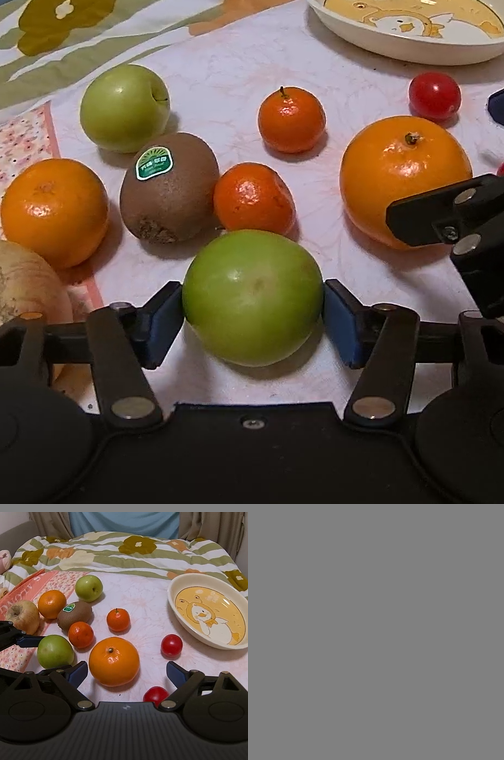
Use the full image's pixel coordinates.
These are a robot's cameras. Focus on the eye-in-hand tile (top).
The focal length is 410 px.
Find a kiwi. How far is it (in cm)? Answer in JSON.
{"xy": [169, 187], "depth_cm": 18.0}
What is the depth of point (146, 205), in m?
0.179
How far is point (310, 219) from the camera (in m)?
0.204
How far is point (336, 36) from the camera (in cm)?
30.8
